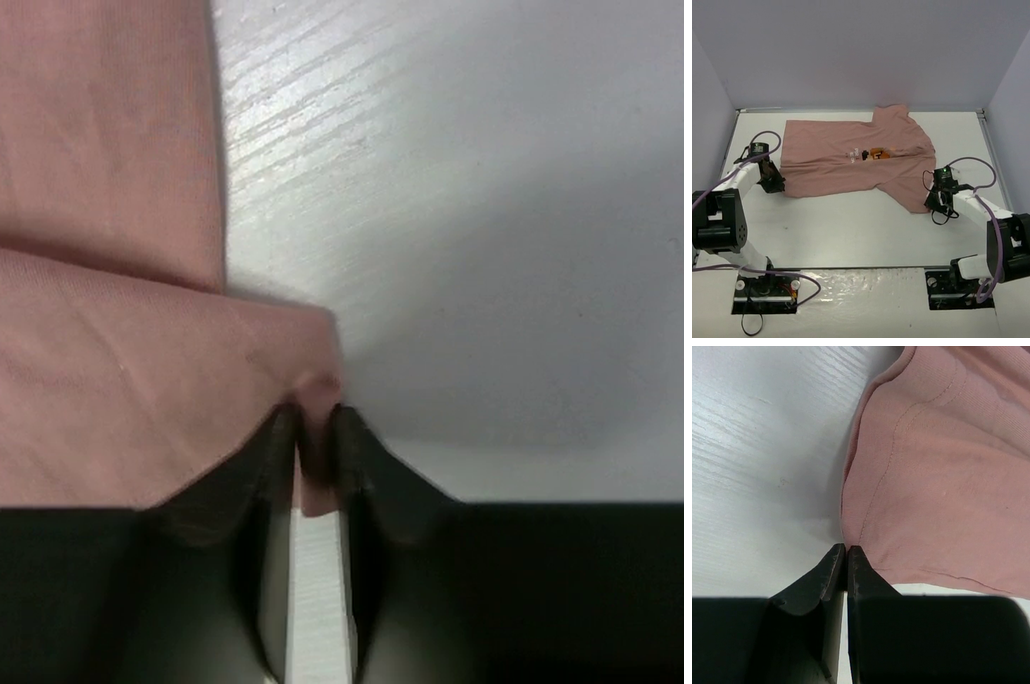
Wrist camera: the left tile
Q: Distance, the t-shirt at [47, 286] to the spot at [18, 549]? A rough figure will do.
A: It comes to 119 mm.
Q: Is the camera closer to the spot at [18, 549] than to the t-shirt at [47, 286]? Return a boolean.
A: true
Q: Which one is closer up, the spot at [34, 359] or the spot at [338, 39]?
A: The nearer one is the spot at [338, 39].
